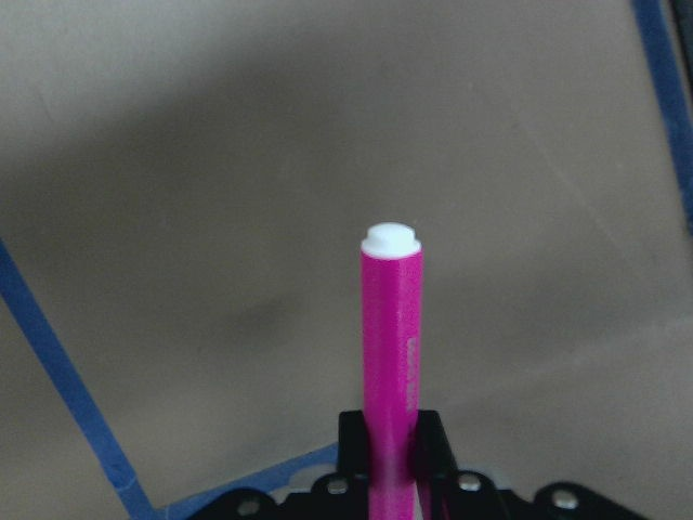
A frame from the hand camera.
### What's the camera-distance offset of point 651,232 beyond the pen at 389,324 (inches)? No need to be exact. Don't use digits.
Two inches.

### I want to know how far point 78,171 is from the camera. Report lengths in inches. No need to be exact. Don't use digits.
Six inches.

### Now determine: point 69,179 or point 604,445, which is farther from the camera?
Point 604,445.

### Find the depth of point 576,81. Report lengths in inches. No need to be exact. Don't use digits.
Seven inches.

### Is point 413,403 or point 130,445 the nearer one?
Point 413,403.

